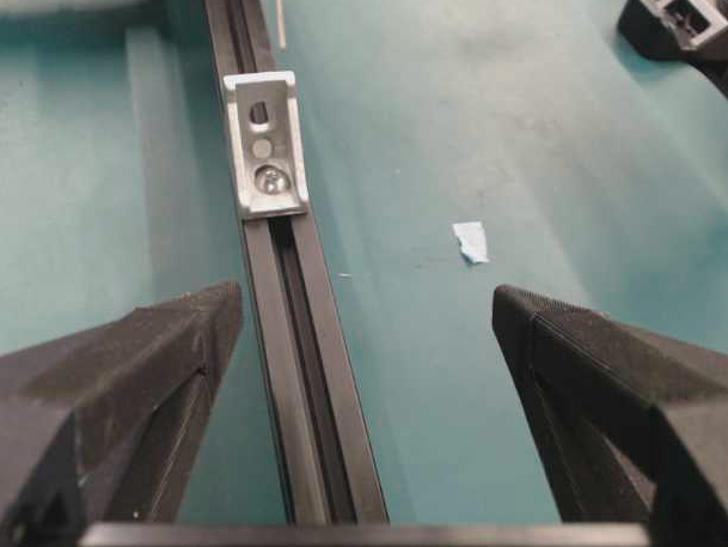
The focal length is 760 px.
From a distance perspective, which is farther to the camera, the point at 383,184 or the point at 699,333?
the point at 383,184

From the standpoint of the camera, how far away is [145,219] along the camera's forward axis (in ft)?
0.814

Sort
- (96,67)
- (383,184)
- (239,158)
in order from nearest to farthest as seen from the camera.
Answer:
(239,158), (383,184), (96,67)

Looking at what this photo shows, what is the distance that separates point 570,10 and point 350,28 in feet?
0.360

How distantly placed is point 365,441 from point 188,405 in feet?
0.168

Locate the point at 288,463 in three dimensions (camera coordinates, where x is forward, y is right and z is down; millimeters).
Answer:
(163, -16, 41)

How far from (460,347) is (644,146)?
0.428 feet

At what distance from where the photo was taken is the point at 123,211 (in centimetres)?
24.9

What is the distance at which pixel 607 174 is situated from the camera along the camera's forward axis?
0.951 feet

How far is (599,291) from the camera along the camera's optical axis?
0.252 metres

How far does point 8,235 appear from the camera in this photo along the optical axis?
238mm

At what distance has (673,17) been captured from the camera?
0.354 metres

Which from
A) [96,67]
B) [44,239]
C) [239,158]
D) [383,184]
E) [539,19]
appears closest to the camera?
[239,158]

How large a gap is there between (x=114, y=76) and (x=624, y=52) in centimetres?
22.2

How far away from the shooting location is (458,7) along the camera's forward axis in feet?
1.154

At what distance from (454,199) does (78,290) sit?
13.0cm

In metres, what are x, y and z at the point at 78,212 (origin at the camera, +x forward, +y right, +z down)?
(0.247, -0.093, -0.020)

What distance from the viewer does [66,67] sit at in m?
0.292

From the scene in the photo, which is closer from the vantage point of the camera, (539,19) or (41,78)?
(41,78)

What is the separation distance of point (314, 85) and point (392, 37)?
0.165ft

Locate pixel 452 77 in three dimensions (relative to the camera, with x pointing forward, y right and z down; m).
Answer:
(0.318, 0.037, -0.082)

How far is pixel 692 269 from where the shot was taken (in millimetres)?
264

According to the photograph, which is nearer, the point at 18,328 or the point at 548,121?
the point at 18,328
